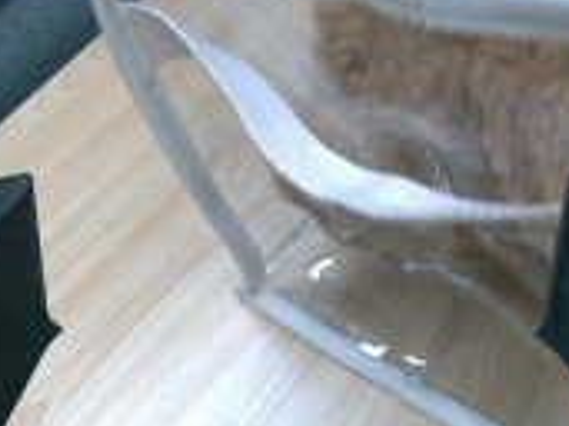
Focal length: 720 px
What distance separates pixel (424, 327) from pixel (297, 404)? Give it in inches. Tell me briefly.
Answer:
Roughly 2.5 inches.
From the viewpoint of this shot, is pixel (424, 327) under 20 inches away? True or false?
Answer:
true
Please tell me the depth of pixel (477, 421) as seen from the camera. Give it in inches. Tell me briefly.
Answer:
It's 11.0 inches away.
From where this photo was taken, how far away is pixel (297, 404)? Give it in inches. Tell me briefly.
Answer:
Close to 12.0 inches.
